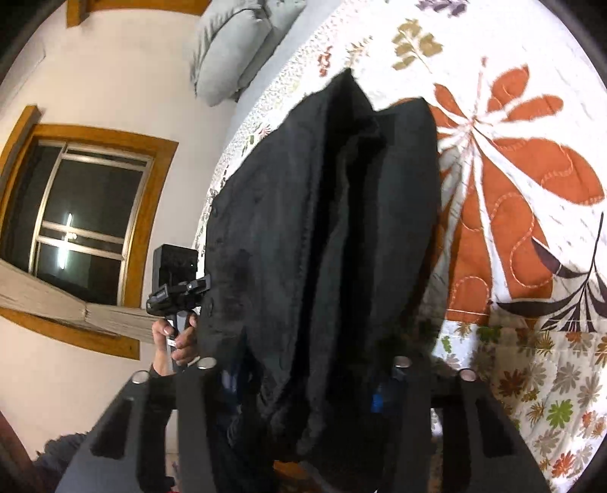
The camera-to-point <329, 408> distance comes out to 0.09 meters.
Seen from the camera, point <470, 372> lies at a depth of 0.06 meters.
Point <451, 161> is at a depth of 0.10 meters.
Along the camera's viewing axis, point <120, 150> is 1.29 meters out.
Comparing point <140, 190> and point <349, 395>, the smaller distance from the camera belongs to point <349, 395>.
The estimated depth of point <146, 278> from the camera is 1.38 meters.
